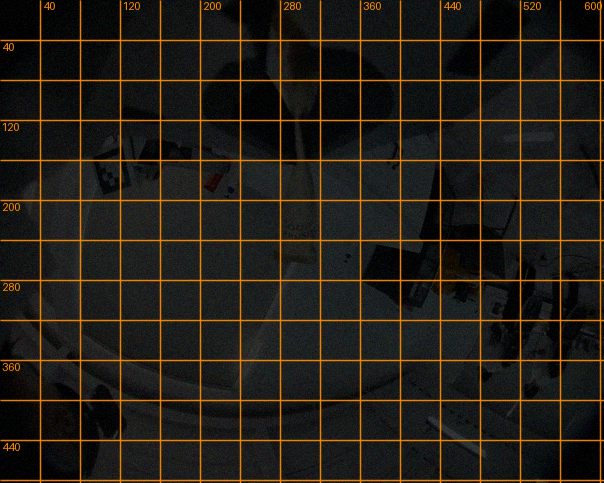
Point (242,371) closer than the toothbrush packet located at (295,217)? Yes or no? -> no
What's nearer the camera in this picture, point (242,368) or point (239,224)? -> point (239,224)
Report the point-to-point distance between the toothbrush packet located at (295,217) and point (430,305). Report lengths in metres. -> ~3.010 meters
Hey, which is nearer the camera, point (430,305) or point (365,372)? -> point (365,372)
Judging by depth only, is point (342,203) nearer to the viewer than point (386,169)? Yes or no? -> no
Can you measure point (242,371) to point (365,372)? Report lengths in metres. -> ~1.615 meters
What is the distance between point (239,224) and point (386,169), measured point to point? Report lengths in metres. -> ~0.854 meters
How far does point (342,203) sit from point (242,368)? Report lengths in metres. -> ~1.590 meters
